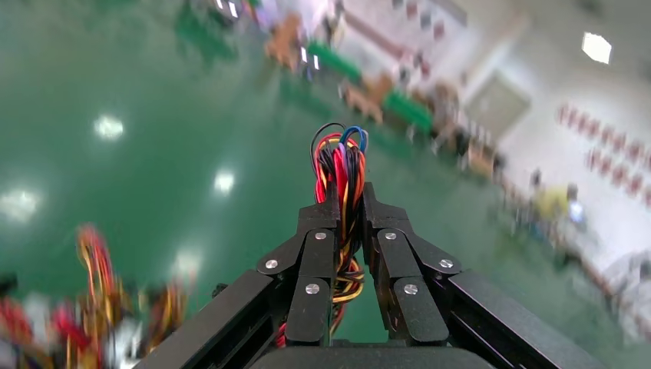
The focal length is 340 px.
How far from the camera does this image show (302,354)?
0.063 meters

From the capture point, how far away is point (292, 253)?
10.5 centimetres
